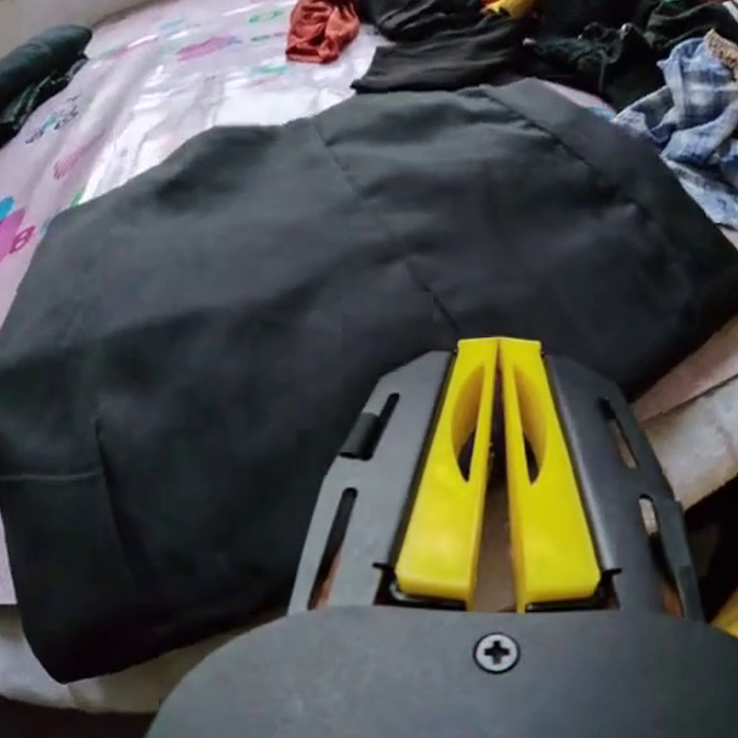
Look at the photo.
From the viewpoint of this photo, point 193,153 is forty-two centimetres away.
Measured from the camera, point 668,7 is forty-six centimetres away.
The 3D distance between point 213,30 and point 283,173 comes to one hundred two centimetres.
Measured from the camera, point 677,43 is forty-two centimetres away.
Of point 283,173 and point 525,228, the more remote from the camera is point 283,173.
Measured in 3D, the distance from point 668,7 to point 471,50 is forty-eight centimetres.
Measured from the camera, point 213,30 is ninety-two centimetres away.
